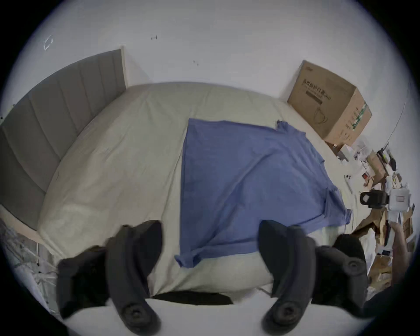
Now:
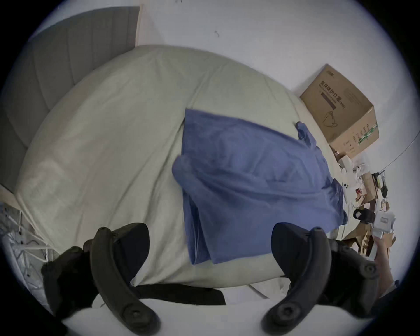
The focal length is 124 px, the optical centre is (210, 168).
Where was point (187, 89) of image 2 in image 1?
[177, 130]
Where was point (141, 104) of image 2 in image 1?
[143, 152]
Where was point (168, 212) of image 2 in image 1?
[176, 234]
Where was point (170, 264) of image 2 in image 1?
[181, 272]
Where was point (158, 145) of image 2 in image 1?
[161, 186]
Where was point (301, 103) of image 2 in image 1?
[289, 108]
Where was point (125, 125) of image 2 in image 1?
[134, 172]
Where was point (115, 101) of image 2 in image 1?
[121, 151]
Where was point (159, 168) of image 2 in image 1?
[165, 203]
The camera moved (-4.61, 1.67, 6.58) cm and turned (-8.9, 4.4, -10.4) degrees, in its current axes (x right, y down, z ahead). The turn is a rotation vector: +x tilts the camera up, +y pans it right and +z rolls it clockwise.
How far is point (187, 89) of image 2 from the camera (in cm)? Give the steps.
In image 1: (177, 130)
Lens distortion: too large to triangulate
Depth by eye ≈ 32.4 cm
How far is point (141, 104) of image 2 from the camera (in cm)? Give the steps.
In image 1: (143, 152)
Lens distortion: too large to triangulate
Depth by eye ≈ 25.1 cm
